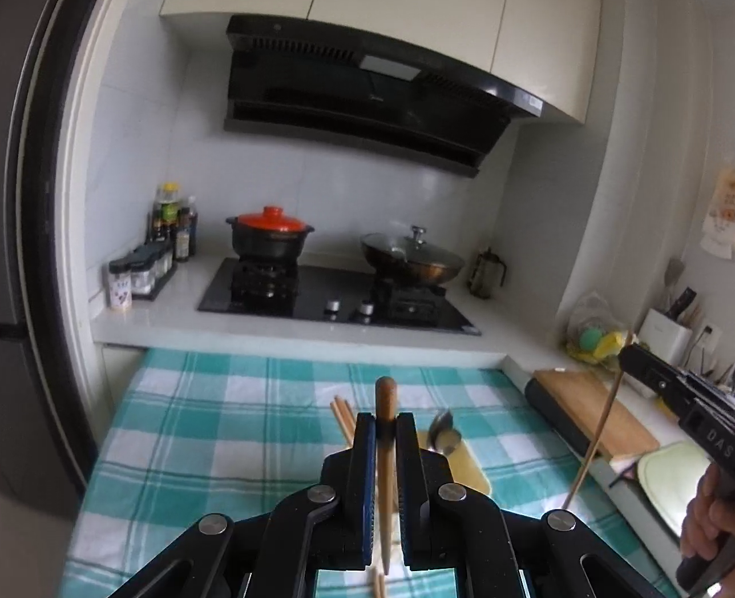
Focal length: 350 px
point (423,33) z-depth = 710 millimeters
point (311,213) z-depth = 1214 millimeters
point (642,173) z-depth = 838 millimeters
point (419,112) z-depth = 997 millimeters
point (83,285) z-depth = 556 millimeters
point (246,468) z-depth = 455 millimeters
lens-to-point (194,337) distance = 676 millimeters
